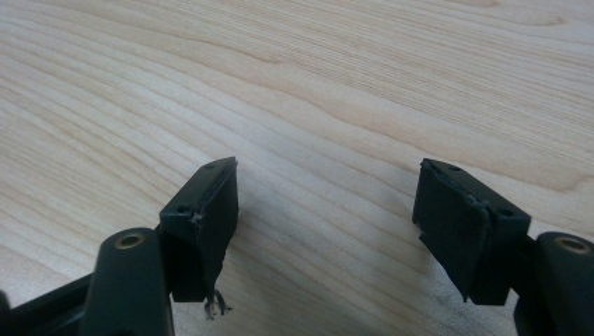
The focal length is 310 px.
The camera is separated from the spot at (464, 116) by 5.7 in.
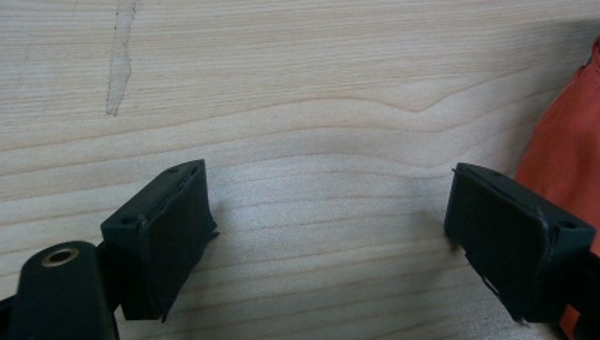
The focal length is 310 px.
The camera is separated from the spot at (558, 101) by 3.8 in.
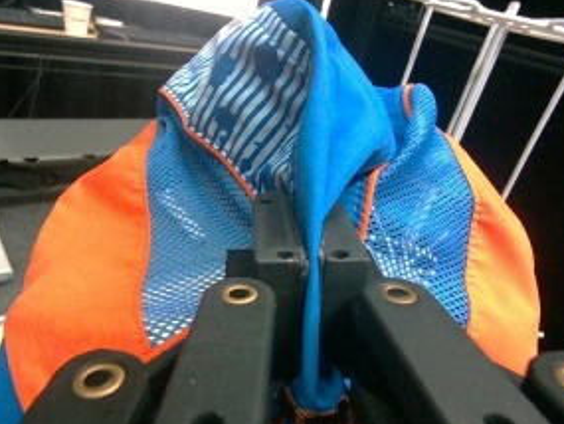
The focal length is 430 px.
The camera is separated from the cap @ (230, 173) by 5.4 in.
